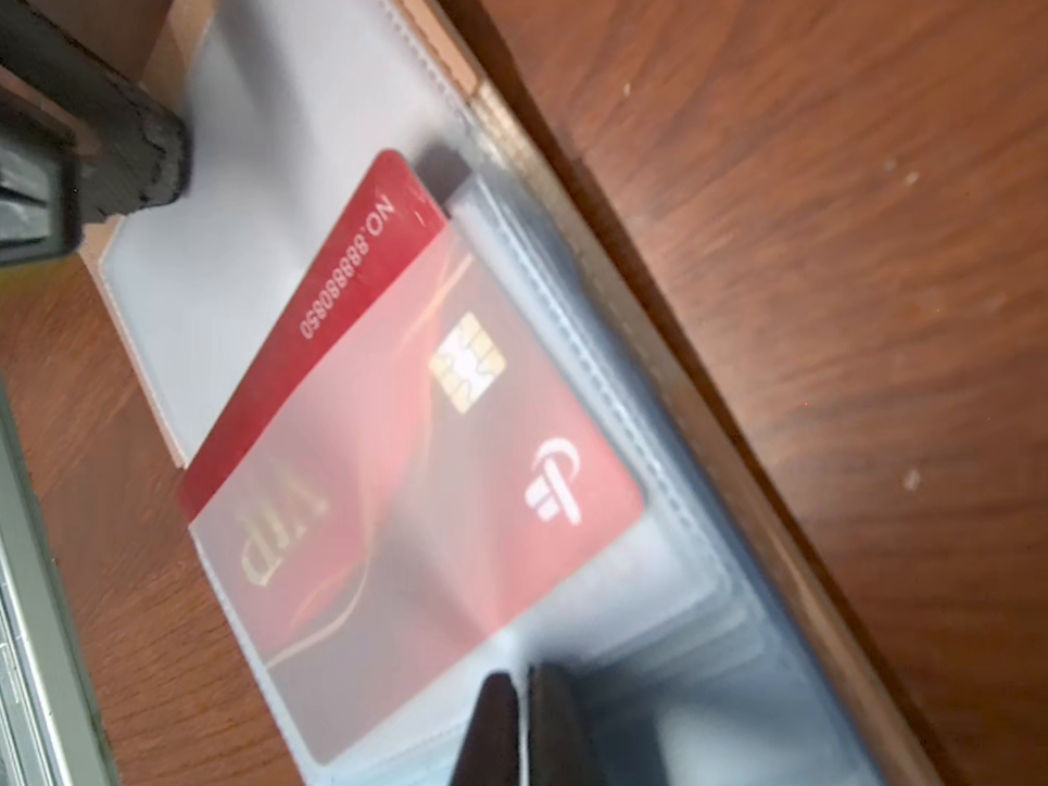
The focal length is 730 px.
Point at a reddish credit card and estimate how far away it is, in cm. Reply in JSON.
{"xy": [388, 220], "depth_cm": 10.1}
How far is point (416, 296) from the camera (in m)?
0.100
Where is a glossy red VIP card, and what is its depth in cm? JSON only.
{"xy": [431, 487], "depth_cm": 10.3}
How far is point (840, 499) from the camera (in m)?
0.076
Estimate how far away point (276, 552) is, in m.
0.127
